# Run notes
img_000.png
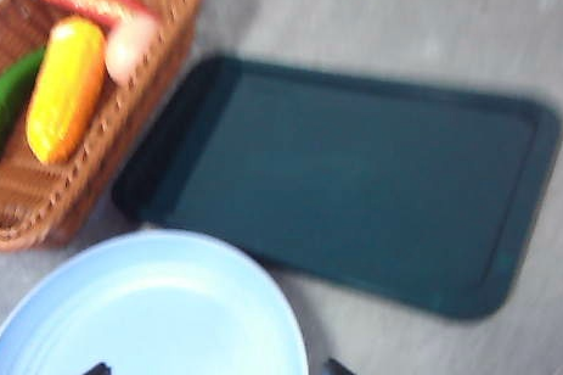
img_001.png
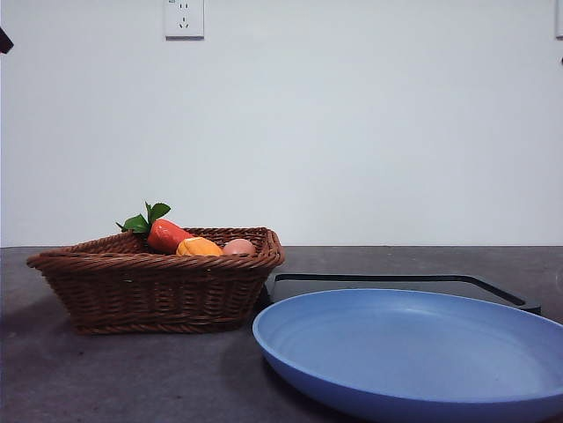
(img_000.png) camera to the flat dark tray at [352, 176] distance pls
Somewhere near 0.357 m.

